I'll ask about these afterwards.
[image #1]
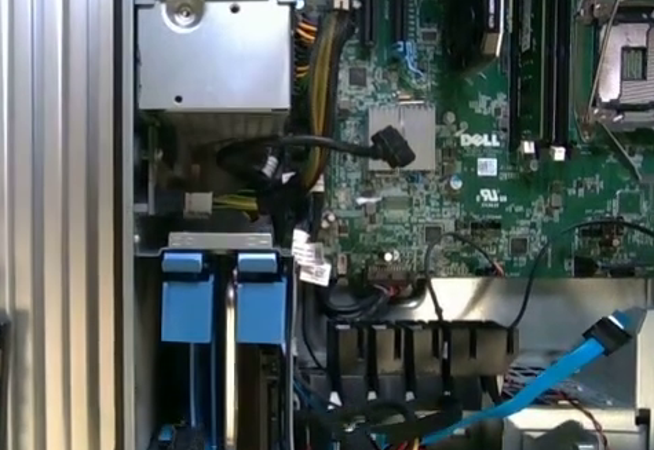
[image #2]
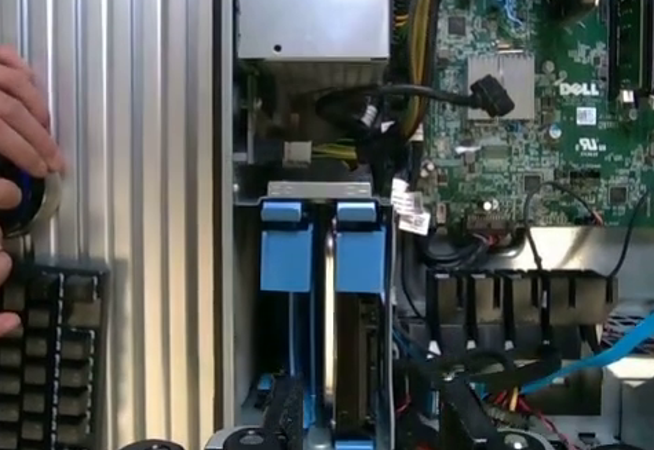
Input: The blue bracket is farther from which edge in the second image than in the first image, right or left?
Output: left
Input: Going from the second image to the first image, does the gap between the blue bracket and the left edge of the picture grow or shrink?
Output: shrink
